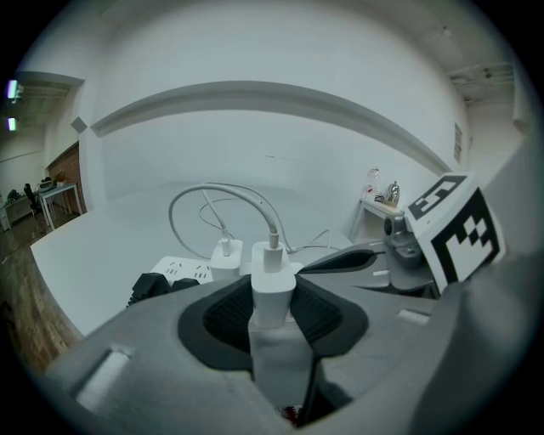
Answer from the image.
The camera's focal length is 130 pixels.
Question: From the camera's point of view, which is nearer: the point at <353, 183> or the point at <201, 265>?
Answer: That's the point at <201, 265>.

Question: please estimate depth for the point at <360, 169>
Answer: Estimated at 965 millimeters.

Question: Compare the depth of the point at <268, 102> and the point at <347, 191>; which is closer to the camera?
Answer: It looks like the point at <268, 102> is nearer.

Question: How far does the point at <224, 221> lie from the point of view of this shot?
Answer: 381 millimeters from the camera.

